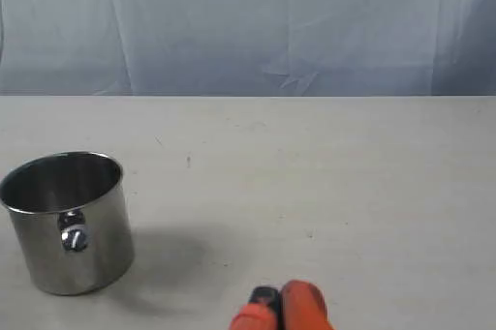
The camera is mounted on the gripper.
Distance from the claw tips to the mug at (66,223) is estimated at 244 millimeters.
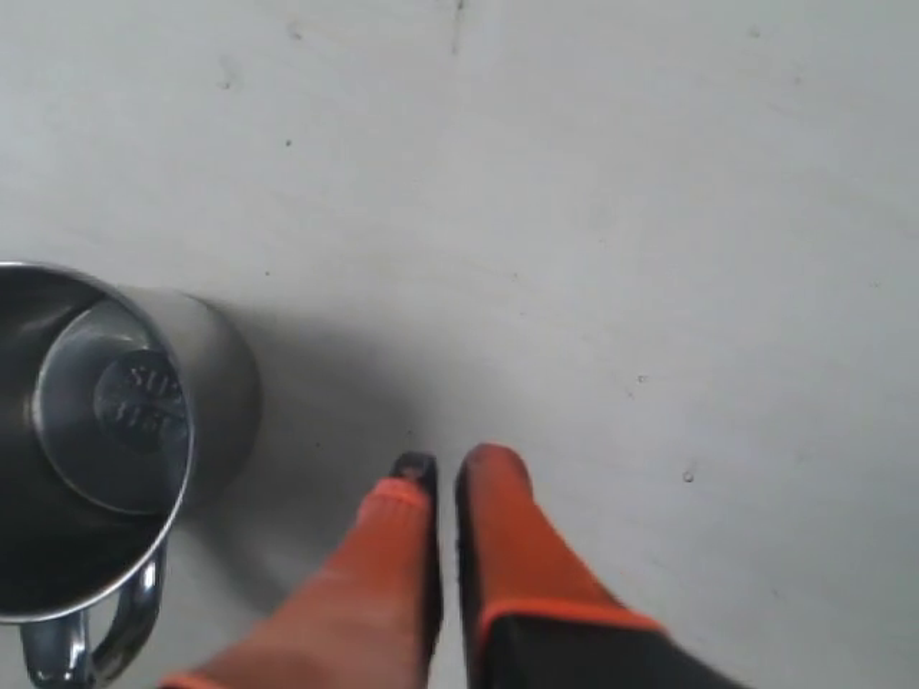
Distance from the claw tips to the mug at (108,429) is estimated at 168 millimeters.
